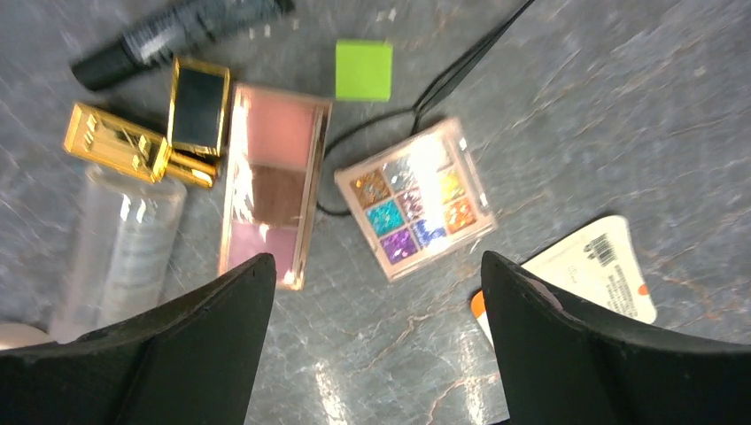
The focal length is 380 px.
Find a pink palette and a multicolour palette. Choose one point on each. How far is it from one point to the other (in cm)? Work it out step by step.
Pink palette: pixel (280, 119), depth ≈ 18.8 cm
Multicolour palette: pixel (413, 192), depth ≈ 21.1 cm
Gap across the image ≈ 7.6 cm
Depth gap = 21.1 - 18.8 = 2.3 cm
Total distance = sqrt(gap across the image^2 + depth gap^2) = sqrt(7.6^2 + 2.3^2) = 7.9 cm
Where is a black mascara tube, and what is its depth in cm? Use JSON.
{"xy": [189, 26], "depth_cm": 16.0}
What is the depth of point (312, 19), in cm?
18.3
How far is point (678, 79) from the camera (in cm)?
22.3
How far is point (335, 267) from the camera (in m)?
0.226
